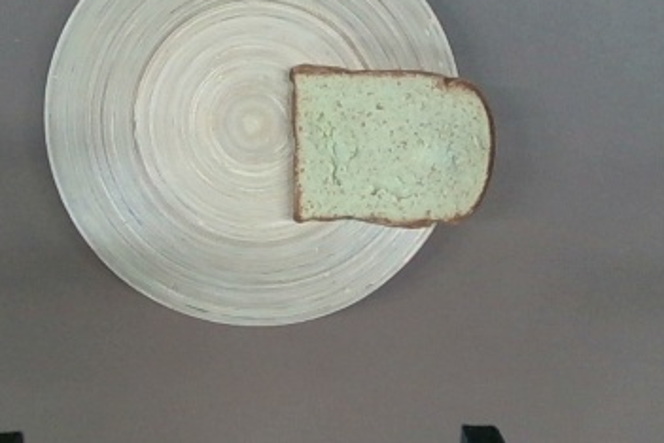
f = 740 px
I need the plate at pixel 167,99 at the bread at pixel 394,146. Do I move it left or right in the picture?
a) right b) left
a) right
Can you confirm whether the bread is wider than 70 mm?
a) Yes b) No
a) Yes
